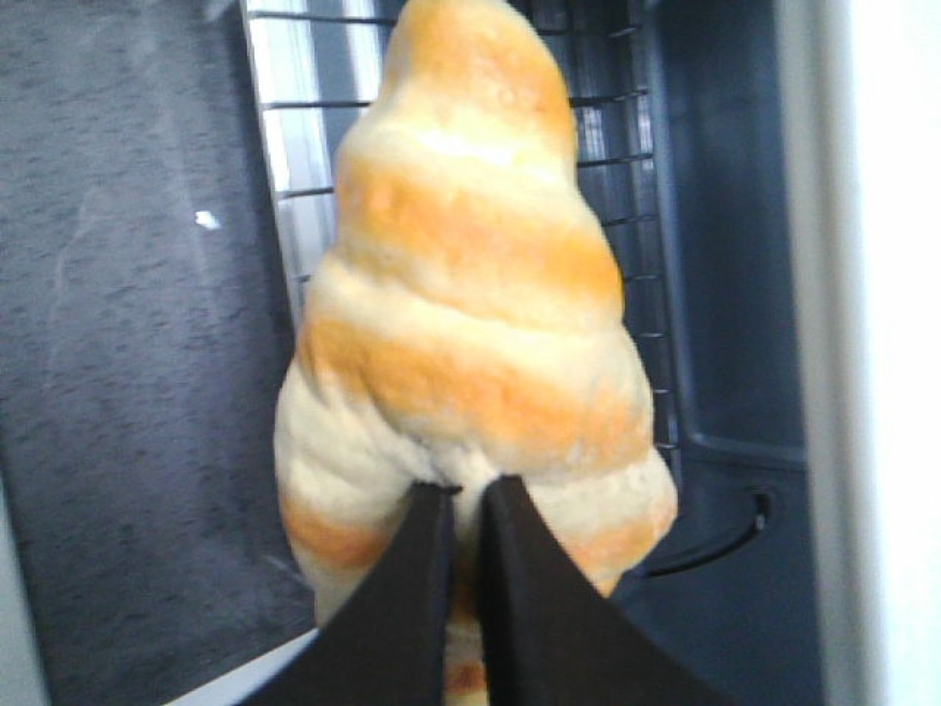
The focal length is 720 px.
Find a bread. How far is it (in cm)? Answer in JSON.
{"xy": [465, 356], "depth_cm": 10.9}
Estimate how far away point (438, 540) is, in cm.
9.2
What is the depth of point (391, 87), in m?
0.12
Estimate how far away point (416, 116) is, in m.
0.12
